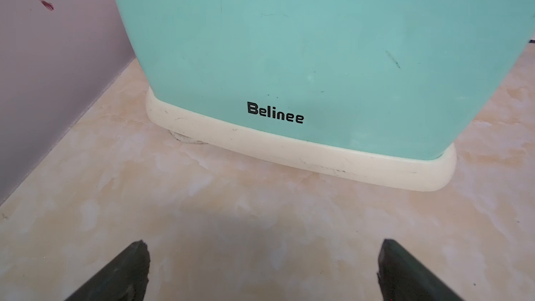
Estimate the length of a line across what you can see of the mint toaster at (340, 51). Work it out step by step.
Actual size ≈ 21.2 cm
Opposite edges: (135, 51), (521, 51)
Apparent size = 521 - 135 = 386 px
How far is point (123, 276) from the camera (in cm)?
8.1
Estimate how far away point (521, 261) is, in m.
0.16
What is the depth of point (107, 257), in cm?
16.7
